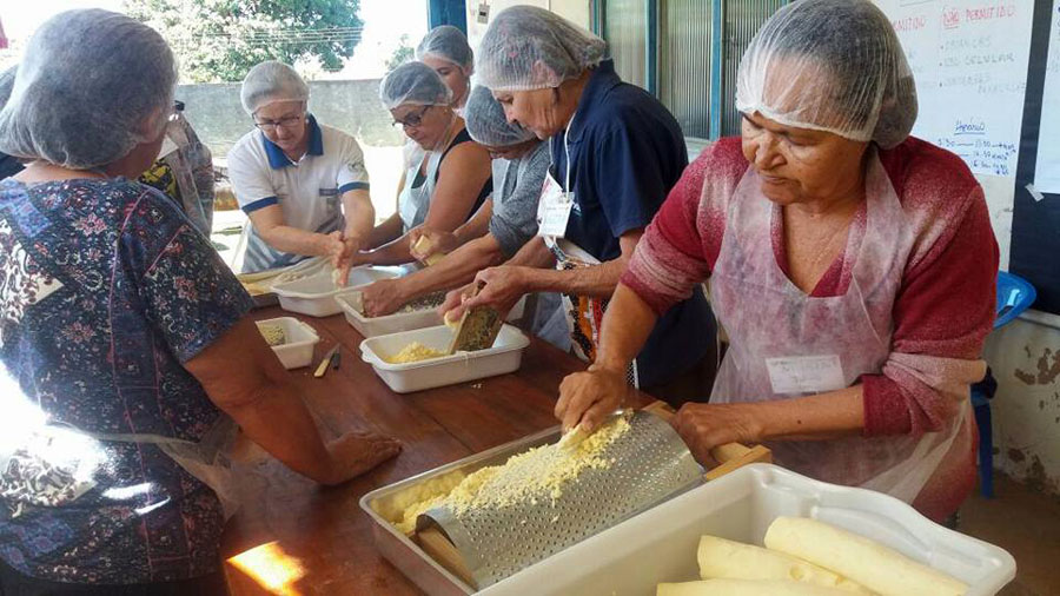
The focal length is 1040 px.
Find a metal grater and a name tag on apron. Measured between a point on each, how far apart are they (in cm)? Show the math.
Metal grater: pixel (577, 504), depth: about 112.3 cm
Name tag on apron: pixel (806, 373), depth: about 135.3 cm
Gap across the image: about 33.2 cm
Depth gap = 135.3 - 112.3 = 23.0 cm
Total distance = sqrt(gap across the image^2 + depth gap^2) = sqrt(33.2^2 + 23.0^2) = 40.4 cm
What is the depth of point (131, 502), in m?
1.264
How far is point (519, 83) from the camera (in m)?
1.764
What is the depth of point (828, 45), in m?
1.182
